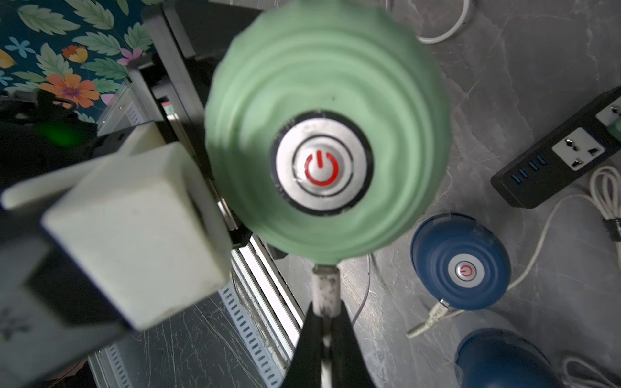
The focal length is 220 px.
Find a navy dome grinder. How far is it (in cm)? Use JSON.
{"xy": [460, 257], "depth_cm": 20.7}
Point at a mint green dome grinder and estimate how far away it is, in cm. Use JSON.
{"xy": [328, 127], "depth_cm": 5.9}
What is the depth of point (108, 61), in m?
0.494
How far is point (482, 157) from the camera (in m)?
0.299
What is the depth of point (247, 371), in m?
0.408
